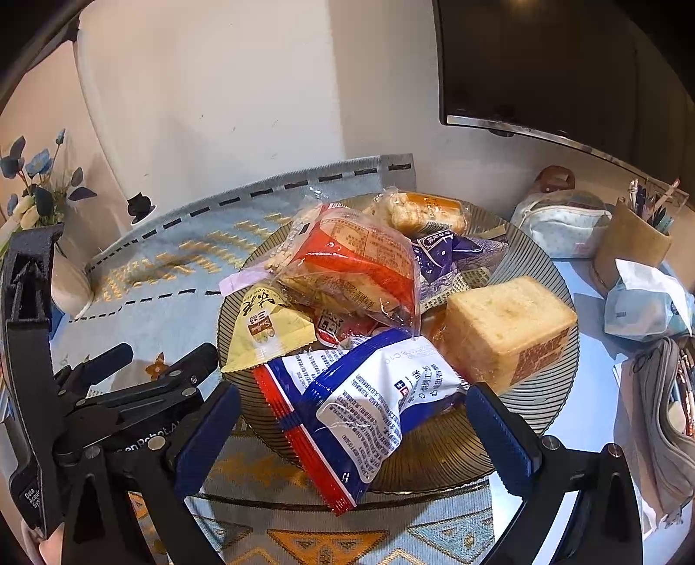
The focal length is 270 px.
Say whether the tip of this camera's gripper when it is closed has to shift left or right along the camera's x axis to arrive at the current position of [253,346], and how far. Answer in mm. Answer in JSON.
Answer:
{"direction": "left", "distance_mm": 61}

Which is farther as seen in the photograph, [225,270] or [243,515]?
[225,270]

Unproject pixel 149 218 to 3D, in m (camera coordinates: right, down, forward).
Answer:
(-0.262, -0.118, 0.268)

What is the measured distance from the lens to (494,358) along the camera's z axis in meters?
0.120

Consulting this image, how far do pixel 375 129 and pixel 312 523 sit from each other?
0.420 meters

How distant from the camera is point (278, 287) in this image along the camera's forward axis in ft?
0.584

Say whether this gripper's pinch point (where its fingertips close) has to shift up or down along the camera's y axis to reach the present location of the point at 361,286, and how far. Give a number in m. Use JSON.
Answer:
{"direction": "up", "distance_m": 0.049}

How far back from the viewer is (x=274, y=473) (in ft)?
0.630

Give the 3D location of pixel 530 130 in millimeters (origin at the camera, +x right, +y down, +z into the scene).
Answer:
(179, -175, 174)

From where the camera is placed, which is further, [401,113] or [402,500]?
[401,113]

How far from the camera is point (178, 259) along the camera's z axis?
0.320m

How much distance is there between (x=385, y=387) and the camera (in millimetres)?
123

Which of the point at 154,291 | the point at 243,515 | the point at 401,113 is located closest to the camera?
the point at 243,515

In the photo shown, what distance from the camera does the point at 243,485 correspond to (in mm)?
185

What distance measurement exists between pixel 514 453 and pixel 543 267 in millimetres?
193

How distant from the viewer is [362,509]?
16.8 cm

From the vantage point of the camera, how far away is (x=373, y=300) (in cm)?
15.4

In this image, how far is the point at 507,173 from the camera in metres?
0.311

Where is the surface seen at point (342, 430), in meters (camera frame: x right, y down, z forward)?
(-0.002, 0.056, 0.115)

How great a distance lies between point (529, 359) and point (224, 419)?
0.155 metres

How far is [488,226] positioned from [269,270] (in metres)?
0.215

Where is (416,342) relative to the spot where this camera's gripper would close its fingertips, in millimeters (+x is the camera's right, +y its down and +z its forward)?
(37, -17, 15)

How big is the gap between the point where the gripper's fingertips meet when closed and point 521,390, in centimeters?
11.2

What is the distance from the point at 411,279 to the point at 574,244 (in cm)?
29.6

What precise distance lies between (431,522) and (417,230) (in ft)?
0.789

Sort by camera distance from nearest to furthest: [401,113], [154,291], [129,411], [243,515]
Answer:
[129,411]
[243,515]
[401,113]
[154,291]

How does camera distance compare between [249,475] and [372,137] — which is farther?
[372,137]
